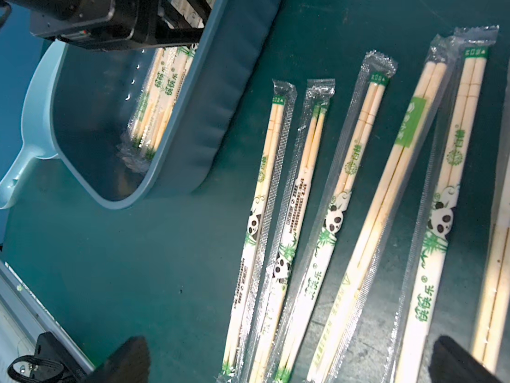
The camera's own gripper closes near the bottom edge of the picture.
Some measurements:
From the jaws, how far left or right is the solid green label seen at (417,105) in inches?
right: 3.1
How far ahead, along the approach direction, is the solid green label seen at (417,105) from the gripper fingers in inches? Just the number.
4.8
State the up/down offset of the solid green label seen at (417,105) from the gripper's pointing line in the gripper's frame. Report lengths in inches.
up: 1.8
